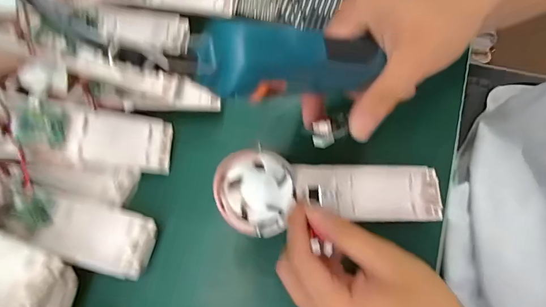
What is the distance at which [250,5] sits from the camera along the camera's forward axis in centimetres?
32.7

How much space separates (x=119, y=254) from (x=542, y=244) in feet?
1.197

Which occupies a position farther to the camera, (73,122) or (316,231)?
(73,122)

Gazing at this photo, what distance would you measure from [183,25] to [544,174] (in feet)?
1.164

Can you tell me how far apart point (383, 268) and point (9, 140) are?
271mm

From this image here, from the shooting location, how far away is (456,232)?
348 mm

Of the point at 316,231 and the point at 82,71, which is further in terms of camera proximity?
the point at 82,71

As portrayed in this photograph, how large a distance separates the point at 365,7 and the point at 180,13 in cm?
16.7

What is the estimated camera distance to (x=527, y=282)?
310mm

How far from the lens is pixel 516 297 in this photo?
0.315 metres

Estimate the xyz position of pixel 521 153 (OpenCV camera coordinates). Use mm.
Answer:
(243, 0, 325)

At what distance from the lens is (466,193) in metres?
0.345

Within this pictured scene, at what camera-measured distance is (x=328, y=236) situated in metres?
0.223

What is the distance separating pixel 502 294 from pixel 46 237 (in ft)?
1.337

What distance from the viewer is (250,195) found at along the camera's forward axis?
24.3 cm

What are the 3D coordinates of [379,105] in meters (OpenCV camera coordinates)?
(0.069, -0.031, 0.216)

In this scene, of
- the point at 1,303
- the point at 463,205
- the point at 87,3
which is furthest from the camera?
the point at 463,205

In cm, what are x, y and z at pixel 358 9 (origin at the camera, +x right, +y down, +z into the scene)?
(5.6, -9.5, 22.0)

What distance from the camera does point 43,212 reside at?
25.2 cm

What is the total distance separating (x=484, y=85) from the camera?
430 mm

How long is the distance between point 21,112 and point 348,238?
251 millimetres

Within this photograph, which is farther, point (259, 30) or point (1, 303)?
point (1, 303)

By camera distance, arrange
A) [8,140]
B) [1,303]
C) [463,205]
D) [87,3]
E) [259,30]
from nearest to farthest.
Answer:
[259,30] < [1,303] < [8,140] < [87,3] < [463,205]
